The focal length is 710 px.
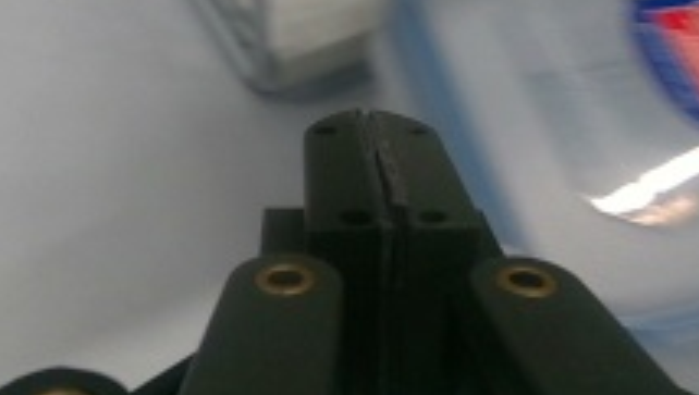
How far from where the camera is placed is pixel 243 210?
0.522ft

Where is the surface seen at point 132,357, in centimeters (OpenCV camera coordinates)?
(-4.3, 3.2, 13.8)

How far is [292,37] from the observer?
17.3cm

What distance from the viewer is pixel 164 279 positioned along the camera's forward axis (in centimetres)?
14.8

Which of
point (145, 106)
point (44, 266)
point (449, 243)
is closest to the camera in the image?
point (449, 243)

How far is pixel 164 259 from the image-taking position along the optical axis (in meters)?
0.151

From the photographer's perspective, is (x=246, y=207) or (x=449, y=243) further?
(x=246, y=207)

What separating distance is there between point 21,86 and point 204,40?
4.8 cm

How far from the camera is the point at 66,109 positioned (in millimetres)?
171

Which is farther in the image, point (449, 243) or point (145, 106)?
point (145, 106)

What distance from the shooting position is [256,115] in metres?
0.175

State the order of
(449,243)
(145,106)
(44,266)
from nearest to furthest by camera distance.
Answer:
(449,243)
(44,266)
(145,106)

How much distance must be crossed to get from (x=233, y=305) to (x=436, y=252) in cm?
2.6

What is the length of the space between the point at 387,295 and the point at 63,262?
0.297 ft

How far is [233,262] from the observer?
0.153 metres

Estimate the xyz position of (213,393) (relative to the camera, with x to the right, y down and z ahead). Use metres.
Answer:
(-0.012, 0.017, 0.061)

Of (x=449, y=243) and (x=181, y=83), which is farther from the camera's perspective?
(x=181, y=83)

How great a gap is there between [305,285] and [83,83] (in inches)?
4.86

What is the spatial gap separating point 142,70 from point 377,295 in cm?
11.9

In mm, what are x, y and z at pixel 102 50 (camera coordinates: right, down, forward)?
(-65, -39, 183)

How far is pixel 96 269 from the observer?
0.148 metres

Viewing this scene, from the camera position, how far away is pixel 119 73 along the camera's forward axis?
17.9 centimetres
